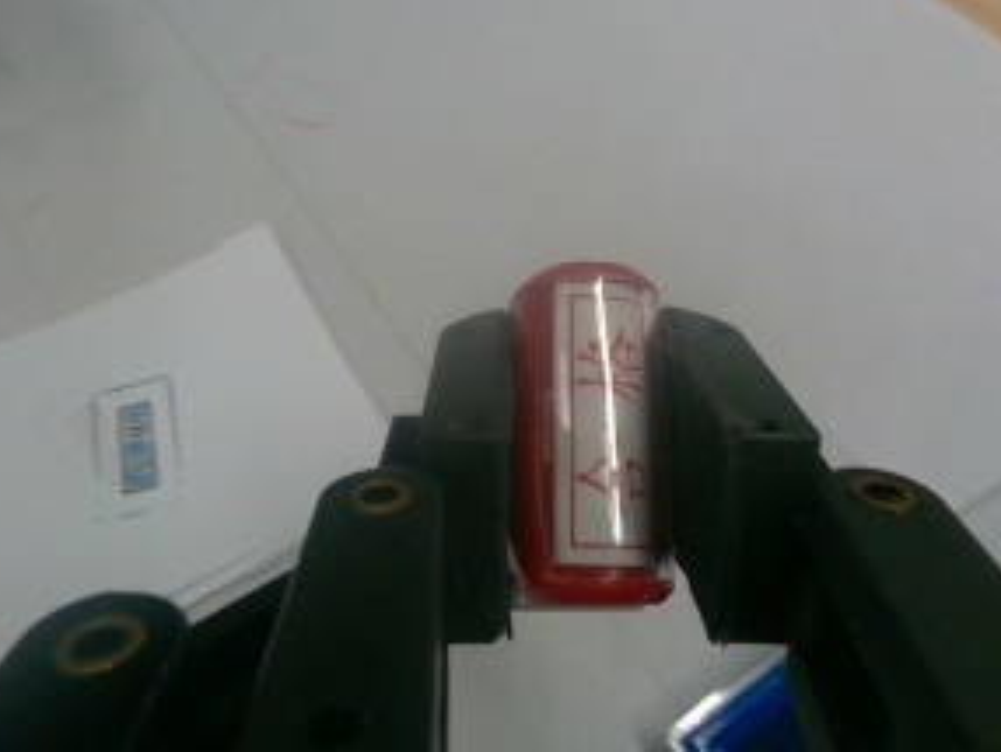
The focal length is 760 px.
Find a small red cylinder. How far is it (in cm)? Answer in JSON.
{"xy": [593, 564], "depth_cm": 8.9}
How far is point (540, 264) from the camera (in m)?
0.265
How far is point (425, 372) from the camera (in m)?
0.241
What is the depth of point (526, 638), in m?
0.202
